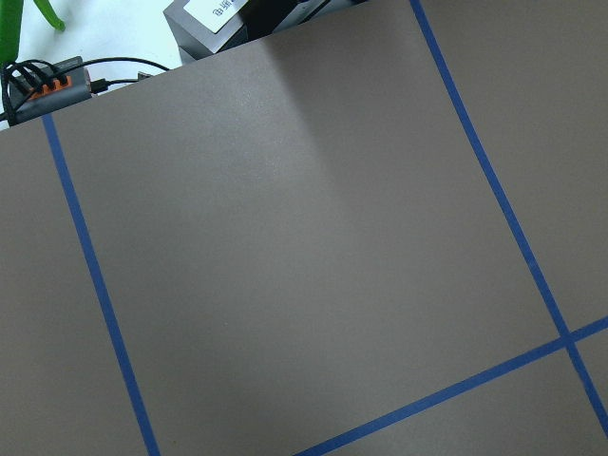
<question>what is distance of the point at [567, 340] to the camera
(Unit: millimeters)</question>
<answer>Roughly 427 mm.</answer>
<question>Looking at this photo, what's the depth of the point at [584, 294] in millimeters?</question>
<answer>I'd say 434 mm.</answer>
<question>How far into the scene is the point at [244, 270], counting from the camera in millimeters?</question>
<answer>Approximately 428 mm.</answer>
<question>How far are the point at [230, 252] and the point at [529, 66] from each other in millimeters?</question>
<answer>The distance is about 373 mm.</answer>
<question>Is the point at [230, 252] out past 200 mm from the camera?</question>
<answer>yes</answer>
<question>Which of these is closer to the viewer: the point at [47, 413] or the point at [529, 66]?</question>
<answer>The point at [47, 413] is nearer the lens.</answer>
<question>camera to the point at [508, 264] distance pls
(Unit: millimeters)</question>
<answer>It's about 436 mm away.</answer>
